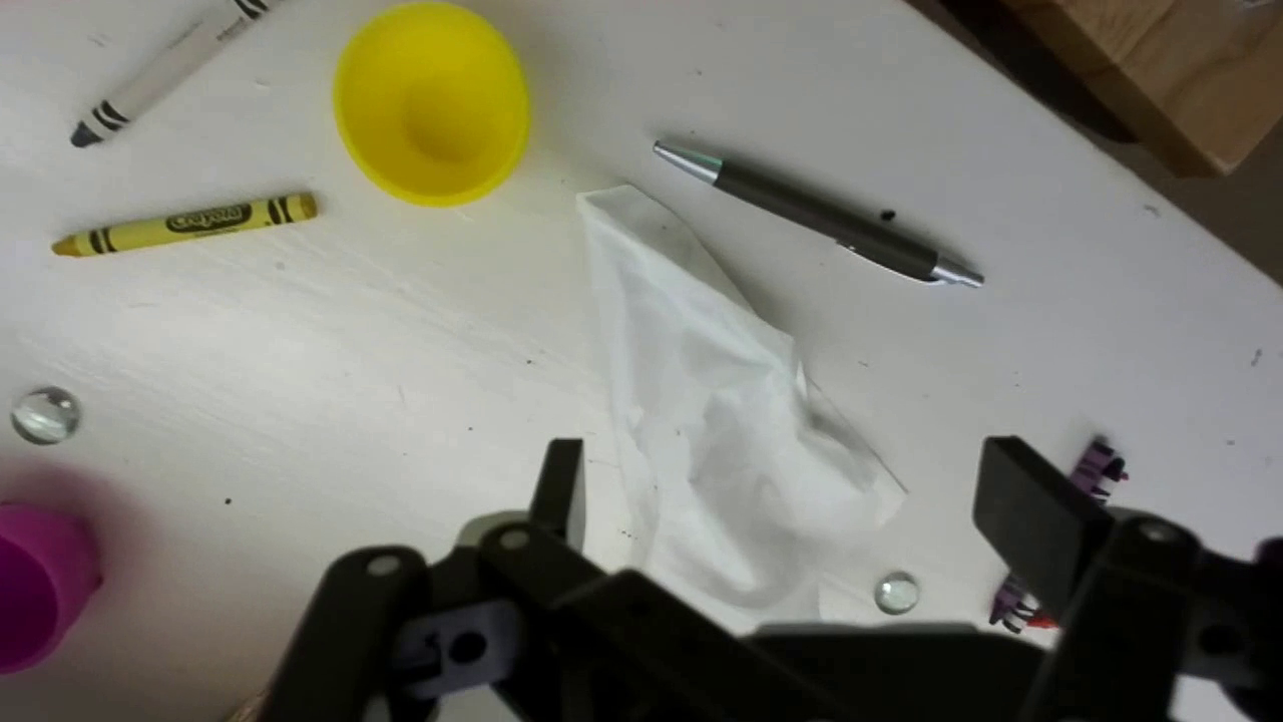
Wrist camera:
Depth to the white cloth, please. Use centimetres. 30 cm
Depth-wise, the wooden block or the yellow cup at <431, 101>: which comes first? the yellow cup
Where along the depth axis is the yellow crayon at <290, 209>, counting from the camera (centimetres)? 26 cm
